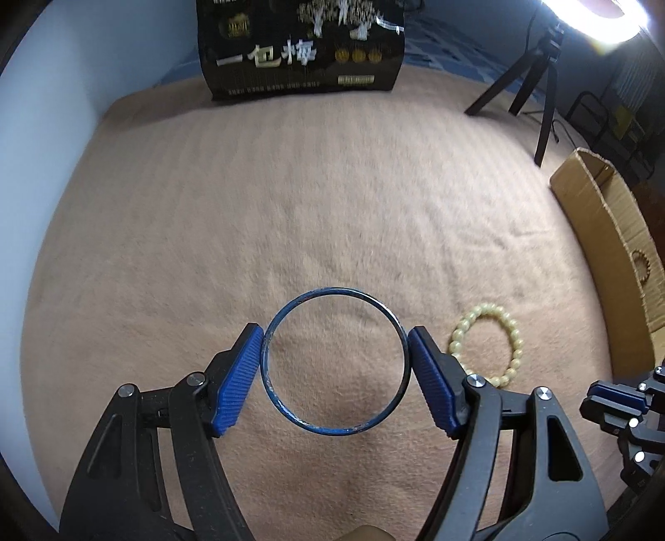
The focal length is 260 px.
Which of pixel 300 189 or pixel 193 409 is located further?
pixel 300 189

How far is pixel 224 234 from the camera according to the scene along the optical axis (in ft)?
0.561

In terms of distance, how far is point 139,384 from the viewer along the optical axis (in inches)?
4.75

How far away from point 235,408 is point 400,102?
0.331 m

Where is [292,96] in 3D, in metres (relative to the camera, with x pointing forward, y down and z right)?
(0.256, -0.197, -0.048)

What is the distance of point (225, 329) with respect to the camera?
5.64 inches

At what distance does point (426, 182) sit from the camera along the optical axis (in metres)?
0.201

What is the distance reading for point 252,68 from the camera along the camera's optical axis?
21.3cm

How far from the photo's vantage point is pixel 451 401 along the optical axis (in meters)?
0.065

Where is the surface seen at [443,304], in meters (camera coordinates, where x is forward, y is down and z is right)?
(0.156, 0.028, 0.072)

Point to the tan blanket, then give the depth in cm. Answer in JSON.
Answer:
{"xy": [291, 208], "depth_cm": 18.3}

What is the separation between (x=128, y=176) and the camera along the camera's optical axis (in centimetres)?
19.7

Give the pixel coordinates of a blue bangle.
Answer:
(334, 360)

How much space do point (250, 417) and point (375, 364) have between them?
0.261ft

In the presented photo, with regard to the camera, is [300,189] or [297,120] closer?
[300,189]

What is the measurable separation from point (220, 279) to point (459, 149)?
25.5 cm

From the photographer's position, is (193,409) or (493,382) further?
(493,382)

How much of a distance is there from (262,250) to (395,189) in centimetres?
11.3

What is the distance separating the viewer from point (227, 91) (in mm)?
233
